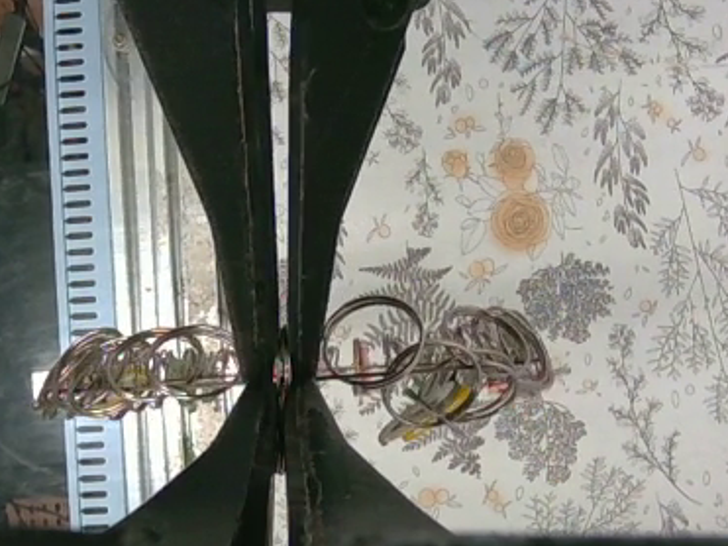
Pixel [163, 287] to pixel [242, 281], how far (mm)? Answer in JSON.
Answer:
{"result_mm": 397}
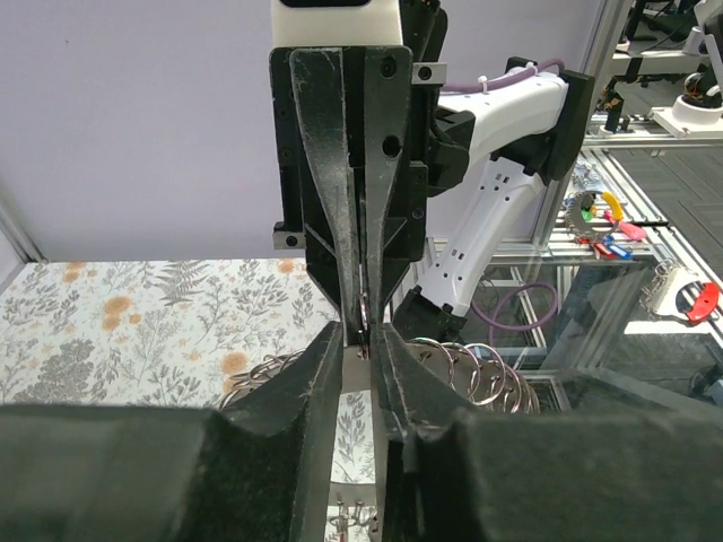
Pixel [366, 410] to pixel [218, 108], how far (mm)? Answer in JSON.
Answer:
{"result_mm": 521}
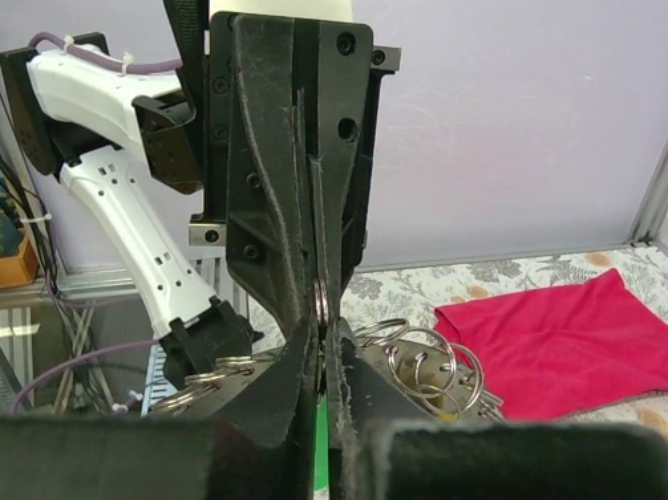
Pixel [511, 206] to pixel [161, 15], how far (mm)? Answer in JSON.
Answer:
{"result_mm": 613}
